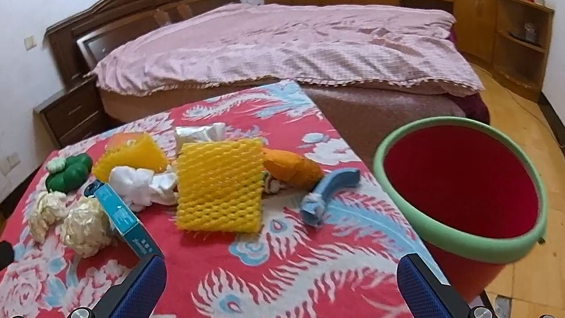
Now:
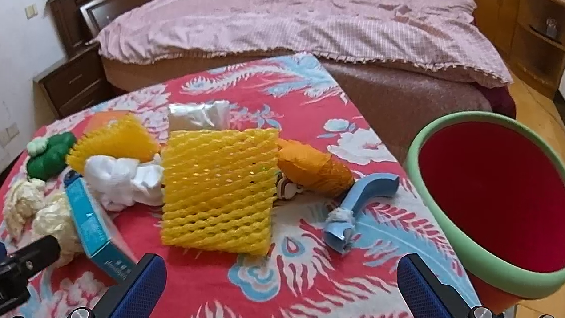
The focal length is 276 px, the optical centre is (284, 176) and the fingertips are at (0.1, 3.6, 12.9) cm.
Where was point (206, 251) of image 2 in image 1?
[212, 233]
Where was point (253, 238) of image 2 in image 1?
[247, 218]
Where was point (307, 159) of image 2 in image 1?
[284, 158]
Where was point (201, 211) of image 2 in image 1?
[207, 202]
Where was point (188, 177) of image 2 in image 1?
[196, 177]
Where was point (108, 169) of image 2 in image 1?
[130, 176]
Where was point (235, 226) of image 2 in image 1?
[233, 211]
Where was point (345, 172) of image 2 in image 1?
[315, 167]
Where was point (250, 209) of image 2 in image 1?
[244, 198]
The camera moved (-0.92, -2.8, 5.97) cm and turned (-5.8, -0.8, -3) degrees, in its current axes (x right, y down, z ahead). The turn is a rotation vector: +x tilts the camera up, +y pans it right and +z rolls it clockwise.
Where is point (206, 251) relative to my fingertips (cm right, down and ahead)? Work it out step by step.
Match in image 1: (212, 233)
Lens distortion: small
Without the rotation = (212, 233) rotated by (5.8, 0.8, 3) degrees = (215, 201)
Disparity in y = 201 − 251 = -50 px
Pixels from centre = 201 − 176 = 25 px
Depth = (focal length × move down − pixels from centre × move ahead) / disparity = (276 × (-2.8) − 25 × 5.97) / (-50) = (-772.8 − 149.25) / (-50) = -922.05 / (-50) = 18.4 cm
Right of the camera ≈ -5.5 cm
Down from the camera ≈ 5.3 cm
From the fingertips = (right, down, depth) − fingertips = (-5.5, 5.3, 18.4) − (0.1, 3.6, 12.9) = (-5.6, 1.7, 5.5) cm
Would closing now pinch that exact spot? no
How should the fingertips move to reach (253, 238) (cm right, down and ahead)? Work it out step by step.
Match in image 1: (247, 218)
Lens distortion: small
Without the rotation = (247, 218) rotated by (5.8, 0.8, 3) degrees = (250, 188)
Disparity in y = 188 − 238 = -50 px
Pixels from centre = 188 − 176 = 12 px
Depth = (focal length × move down − pixels from centre × move ahead) / disparity = (276 × (-2.8) − 12 × 5.97) / (-50) = (-772.8 − 71.64) / (-50) = -844.44 / (-50) = 16.9 cm
Right of the camera = (x − centre x) × depth / focal length = (253 − 284) × 16.9 / 276 = -1.9 cm
Down from the camera = (y − centre y) × depth / focal length = (238 − 176) × 16.9 / 276 = 3.8 cm
From the fingertips = (right, down, depth) − fingertips = (-1.9, 3.8, 16.9) − (0.1, 3.6, 12.9) = (-2.0, 0.2, 4.0) cm
Would closing now pinch that exact spot? no
